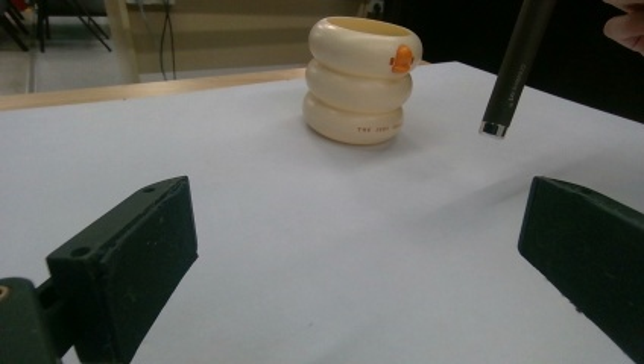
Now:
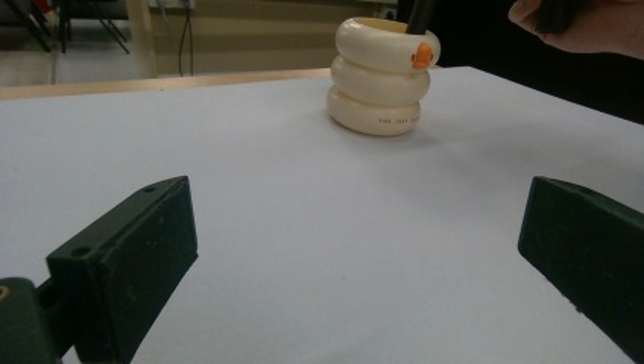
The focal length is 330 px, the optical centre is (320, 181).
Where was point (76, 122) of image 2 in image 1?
[23, 141]
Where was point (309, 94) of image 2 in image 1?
[286, 99]
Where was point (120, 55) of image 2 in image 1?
[102, 53]
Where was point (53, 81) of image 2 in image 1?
[32, 82]
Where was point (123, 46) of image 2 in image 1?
[105, 43]
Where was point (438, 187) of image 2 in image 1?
[421, 202]
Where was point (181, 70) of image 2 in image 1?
[163, 68]
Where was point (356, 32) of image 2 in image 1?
[330, 34]
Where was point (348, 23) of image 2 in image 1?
[322, 24]
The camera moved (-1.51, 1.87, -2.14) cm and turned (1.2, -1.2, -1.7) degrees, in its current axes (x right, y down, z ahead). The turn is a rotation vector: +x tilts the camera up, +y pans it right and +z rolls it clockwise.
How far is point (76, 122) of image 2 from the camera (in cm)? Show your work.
In image 1: (23, 141)
Lens distortion: small
Without the rotation = (23, 141) rotated by (-1.2, 1.2, 1.7) degrees = (37, 140)
Shift in x = 37 - 76 = -39 px
Pixels from centre = 37 - 320 = -283 px
Depth = (focal length × move right - pixels from centre × move ahead) / shift = (330 × (-1.51) - (-283) × (-2.14)) / (-39) = (-498.3 - 605.62) / (-39) = -1103.92 / (-39) = 28.3 cm
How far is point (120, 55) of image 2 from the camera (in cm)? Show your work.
In image 1: (102, 53)
Lens distortion: small
Without the rotation = (102, 53) rotated by (-1.2, 1.2, 1.7) degrees = (117, 56)
Shift in x = 117 - 120 = -3 px, too small to triangulate
Depth ≈ 265.6 cm
